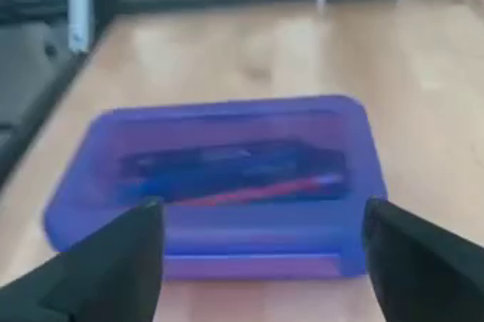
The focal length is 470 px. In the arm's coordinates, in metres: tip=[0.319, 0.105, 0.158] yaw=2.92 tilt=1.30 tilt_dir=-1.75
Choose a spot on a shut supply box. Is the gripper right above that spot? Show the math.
Shut supply box: pixel (214, 254)
Where the gripper would land: below the image
Offset right in the image ≈ -0.035 m
Offset up in the image ≈ 0.096 m
Image right, in the arm's axes = (cos(yaw), sin(yaw)) = (cos(2.92), sin(2.92)) = (-0.976, 0.220)
Image up, in the arm's axes = (-sin(yaw), cos(yaw)) = (-0.220, -0.976)
Move = offset right * image right + offset up * image up = -0.035 * (-0.976, 0.220) + 0.096 * (-0.220, -0.976) = (0.013, -0.101) m
Target = tip + move = (0.319, 0.105) + (0.013, -0.101) = (0.332, 0.004) m
Length of the move = sqrt(0.013^2 + (-0.101)^2) = 0.102 m
Lined up (within 0.02 m)? 0.102 >= 0.02, so no
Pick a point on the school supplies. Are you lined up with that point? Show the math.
School supplies: pixel (242, 178)
Where the gripper would land: below the image
Offset right in the image ≈ -0.020 m
Offset up in the image ≈ 0.194 m
Image right, in the arm's axes = (cos(yaw), sin(yaw)) = (cos(2.92), sin(2.92)) = (-0.976, 0.220)
Image up, in the arm's axes = (-sin(yaw), cos(yaw)) = (-0.220, -0.976)
Move = offset right * image right + offset up * image up = -0.020 * (-0.976, 0.220) + 0.194 * (-0.220, -0.976) = (-0.023, -0.194) m
Target = tip + move = (0.319, 0.105) + (-0.023, -0.194) = (0.296, -0.089) m
Length of the move = sqrt((-0.023)^2 + (-0.194)^2) = 0.195 m
Lined up (within 0.02 m)? 0.195 >= 0.02, so no
